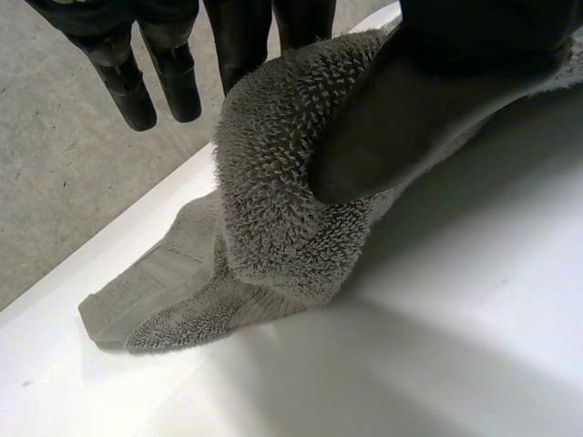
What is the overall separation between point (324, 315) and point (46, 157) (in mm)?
618

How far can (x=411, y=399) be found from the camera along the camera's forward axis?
136mm

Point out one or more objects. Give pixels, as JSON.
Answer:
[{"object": "towel", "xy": [273, 209]}]

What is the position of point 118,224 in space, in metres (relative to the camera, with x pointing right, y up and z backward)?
(-0.306, -0.005, -0.628)

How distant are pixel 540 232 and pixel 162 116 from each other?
26.85 inches

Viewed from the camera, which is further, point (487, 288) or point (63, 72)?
point (63, 72)

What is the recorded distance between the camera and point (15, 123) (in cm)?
57.1

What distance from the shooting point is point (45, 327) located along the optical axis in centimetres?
38.4

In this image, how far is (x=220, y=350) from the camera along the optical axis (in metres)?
0.21

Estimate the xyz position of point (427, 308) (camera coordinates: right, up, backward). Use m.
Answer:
(0.062, -0.039, -0.162)

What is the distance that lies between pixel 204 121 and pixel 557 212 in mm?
686

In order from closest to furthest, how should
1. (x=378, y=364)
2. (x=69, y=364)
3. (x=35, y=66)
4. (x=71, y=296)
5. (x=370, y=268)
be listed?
(x=378, y=364), (x=370, y=268), (x=69, y=364), (x=71, y=296), (x=35, y=66)

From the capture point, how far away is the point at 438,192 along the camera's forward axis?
221 millimetres

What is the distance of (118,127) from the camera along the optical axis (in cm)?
65.7

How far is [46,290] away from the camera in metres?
0.52

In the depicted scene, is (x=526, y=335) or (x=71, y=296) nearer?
(x=526, y=335)

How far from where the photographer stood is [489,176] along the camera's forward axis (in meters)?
0.21

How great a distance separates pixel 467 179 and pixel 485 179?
0.01 m
